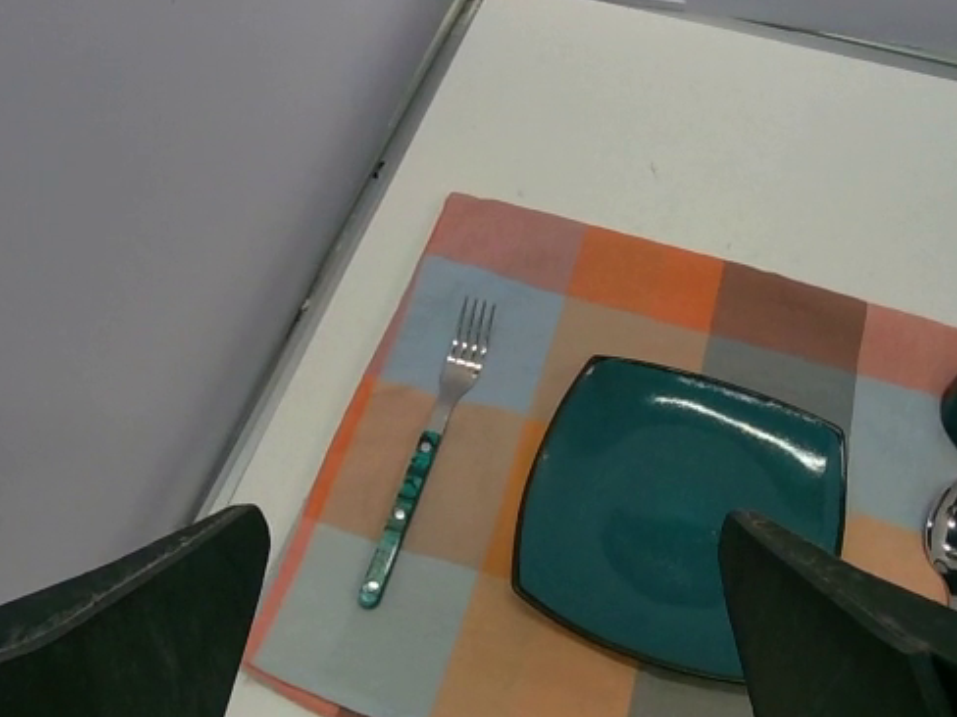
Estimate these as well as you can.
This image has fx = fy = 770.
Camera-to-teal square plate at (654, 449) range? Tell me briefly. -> About 47.2 cm.
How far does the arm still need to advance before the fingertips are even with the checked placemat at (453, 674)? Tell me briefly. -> I'd say 8.5 cm.
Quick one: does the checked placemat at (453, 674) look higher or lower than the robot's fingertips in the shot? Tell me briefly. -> The checked placemat at (453, 674) is lower in the shot.
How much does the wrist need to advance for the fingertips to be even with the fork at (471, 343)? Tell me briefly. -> Around 29.6 cm to go.
